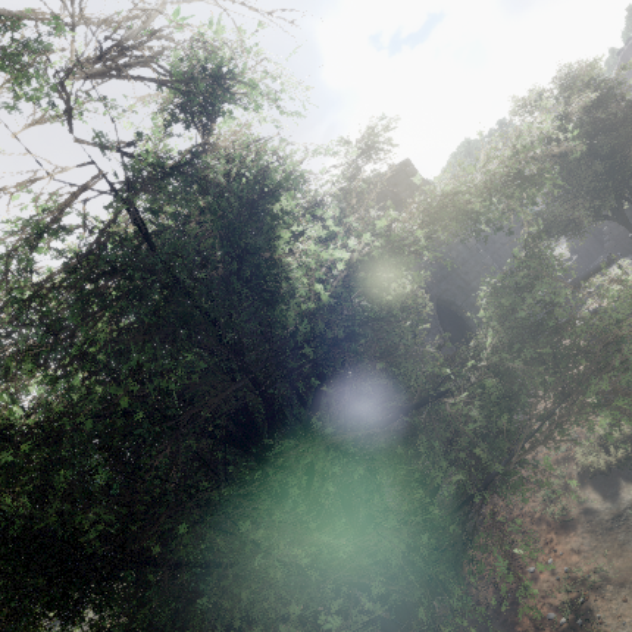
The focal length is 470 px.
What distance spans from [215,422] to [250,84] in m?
2.62

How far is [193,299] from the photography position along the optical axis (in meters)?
2.73

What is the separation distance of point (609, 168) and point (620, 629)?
41.6 ft

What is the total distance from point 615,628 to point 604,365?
15.1 feet

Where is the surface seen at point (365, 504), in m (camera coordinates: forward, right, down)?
(4.72, 0.53, 1.94)

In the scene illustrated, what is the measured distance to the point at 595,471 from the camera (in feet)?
24.0

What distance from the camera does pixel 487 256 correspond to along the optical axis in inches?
822

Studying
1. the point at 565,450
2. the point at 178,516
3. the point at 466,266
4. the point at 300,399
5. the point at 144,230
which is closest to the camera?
the point at 144,230

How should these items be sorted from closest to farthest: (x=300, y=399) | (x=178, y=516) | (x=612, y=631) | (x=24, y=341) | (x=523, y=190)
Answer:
1. (x=24, y=341)
2. (x=178, y=516)
3. (x=523, y=190)
4. (x=300, y=399)
5. (x=612, y=631)

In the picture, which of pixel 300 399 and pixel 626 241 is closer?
pixel 300 399

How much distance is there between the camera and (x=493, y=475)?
3347 millimetres

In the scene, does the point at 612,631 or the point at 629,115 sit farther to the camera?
the point at 629,115

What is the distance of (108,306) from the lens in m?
2.48

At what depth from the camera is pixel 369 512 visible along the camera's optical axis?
4602 millimetres

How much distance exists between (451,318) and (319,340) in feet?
71.6

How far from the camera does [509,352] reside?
3535mm

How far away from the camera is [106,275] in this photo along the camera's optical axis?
2.55 m

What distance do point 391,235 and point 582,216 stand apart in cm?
1432

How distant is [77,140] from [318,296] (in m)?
1.89

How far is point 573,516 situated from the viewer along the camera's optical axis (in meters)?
6.94

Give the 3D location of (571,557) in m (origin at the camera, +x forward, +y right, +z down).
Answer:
(6.45, 3.81, 3.61)

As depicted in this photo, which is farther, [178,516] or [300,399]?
[300,399]

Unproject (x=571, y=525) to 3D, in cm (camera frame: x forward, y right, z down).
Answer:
(689, 407, 334)
